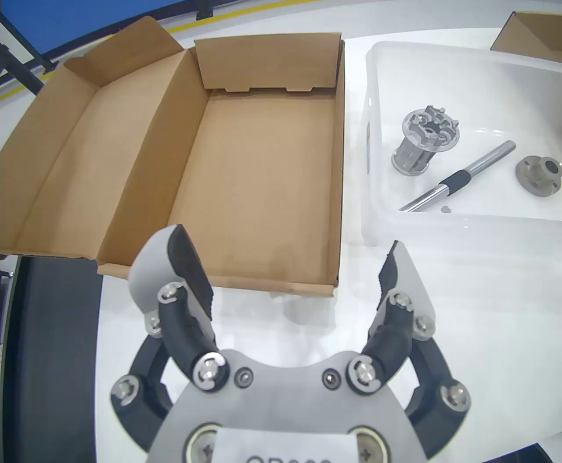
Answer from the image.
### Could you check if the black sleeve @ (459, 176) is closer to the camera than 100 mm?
no

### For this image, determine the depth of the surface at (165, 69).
It's 290 mm away.

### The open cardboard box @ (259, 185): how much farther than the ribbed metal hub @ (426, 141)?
74 mm farther.

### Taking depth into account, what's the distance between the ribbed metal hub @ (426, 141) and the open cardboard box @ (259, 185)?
approx 190 mm

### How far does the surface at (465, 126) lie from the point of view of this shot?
Close to 262 mm.

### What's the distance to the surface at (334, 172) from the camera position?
Roughly 229 mm.

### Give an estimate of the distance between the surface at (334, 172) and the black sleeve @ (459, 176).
Just about 137 mm.

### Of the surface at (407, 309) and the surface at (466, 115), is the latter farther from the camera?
yes

